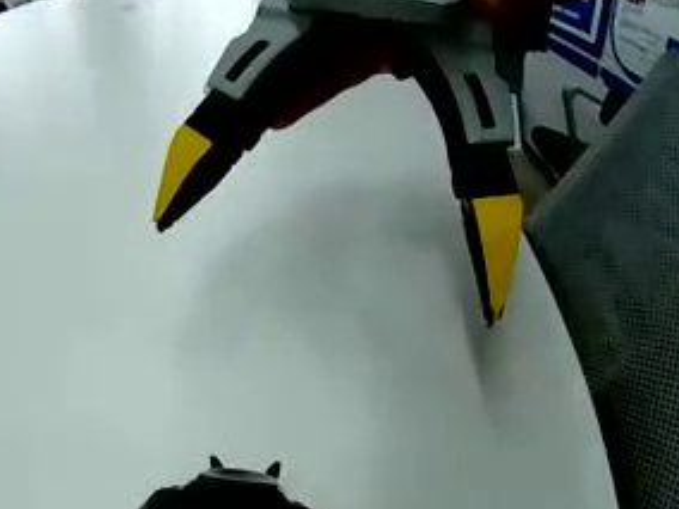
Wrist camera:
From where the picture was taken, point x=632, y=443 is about 24 centimetres away.
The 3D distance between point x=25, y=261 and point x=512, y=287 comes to 28 centimetres.
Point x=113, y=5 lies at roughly 101 centimetres from the camera.
